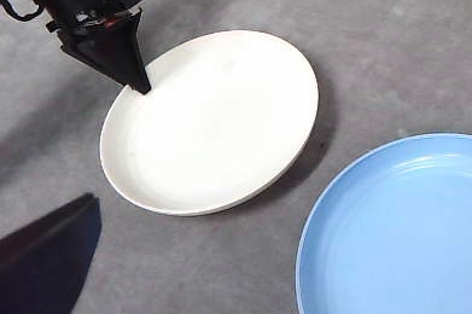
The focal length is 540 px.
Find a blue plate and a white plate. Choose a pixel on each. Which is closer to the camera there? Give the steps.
Blue plate: at (406, 283), depth ≈ 36.6 cm
White plate: at (223, 122), depth ≈ 48.8 cm
Depths: 36.6 < 48.8
Closer: blue plate
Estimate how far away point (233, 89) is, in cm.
51.0
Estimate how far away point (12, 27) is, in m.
0.670
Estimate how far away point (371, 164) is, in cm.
41.3
